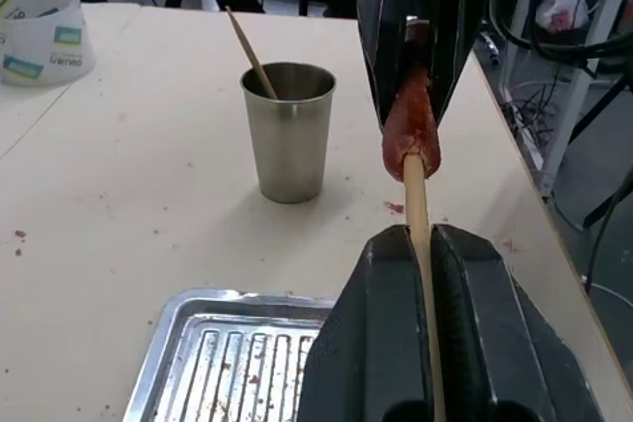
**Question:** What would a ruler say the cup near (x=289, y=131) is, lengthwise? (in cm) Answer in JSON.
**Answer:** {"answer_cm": 10.1}

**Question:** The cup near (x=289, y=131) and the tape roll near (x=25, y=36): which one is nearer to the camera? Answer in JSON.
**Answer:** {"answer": "cup"}

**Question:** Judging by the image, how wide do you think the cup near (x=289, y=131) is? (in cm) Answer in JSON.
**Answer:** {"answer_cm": 5.0}

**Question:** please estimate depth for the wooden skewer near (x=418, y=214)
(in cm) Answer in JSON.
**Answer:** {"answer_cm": 10.3}

